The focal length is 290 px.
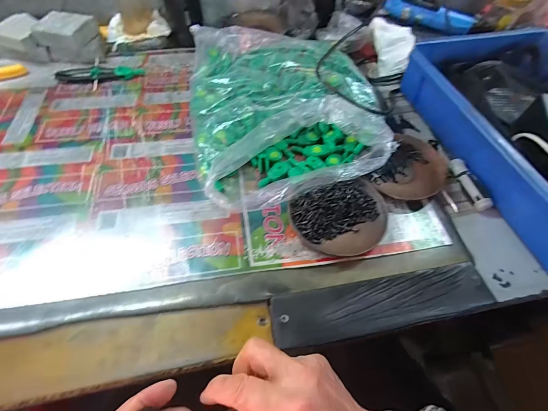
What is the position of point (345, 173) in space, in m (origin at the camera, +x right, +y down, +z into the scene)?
(0.089, -0.039, 0.363)

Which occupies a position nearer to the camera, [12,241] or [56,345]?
[56,345]

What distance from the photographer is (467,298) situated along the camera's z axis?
0.30 m

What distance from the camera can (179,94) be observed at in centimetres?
48.8

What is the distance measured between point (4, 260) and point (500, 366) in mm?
872

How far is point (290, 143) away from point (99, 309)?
305 millimetres

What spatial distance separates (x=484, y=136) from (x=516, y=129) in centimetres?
15.5

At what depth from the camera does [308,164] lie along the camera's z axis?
1.273 ft

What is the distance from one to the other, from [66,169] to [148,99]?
170mm

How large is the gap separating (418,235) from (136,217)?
340 mm

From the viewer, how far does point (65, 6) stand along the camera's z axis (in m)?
0.55

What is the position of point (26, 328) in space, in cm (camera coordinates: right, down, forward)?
(-23.2, 11.5, 27.3)

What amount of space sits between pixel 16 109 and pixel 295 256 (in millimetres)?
496

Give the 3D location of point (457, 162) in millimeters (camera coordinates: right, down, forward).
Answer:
(254, -60, 401)

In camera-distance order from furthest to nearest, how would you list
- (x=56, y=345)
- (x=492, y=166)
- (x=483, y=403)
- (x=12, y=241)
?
(x=483, y=403)
(x=492, y=166)
(x=12, y=241)
(x=56, y=345)

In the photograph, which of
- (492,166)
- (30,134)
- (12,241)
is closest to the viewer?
(12,241)

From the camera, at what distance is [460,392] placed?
2.311 feet

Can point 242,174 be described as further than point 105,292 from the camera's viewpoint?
Yes

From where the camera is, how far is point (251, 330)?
28.2cm

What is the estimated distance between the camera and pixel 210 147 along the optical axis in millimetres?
381

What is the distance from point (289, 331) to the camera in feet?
0.91

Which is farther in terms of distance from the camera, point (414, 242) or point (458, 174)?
point (458, 174)

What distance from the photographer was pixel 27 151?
40.5 centimetres
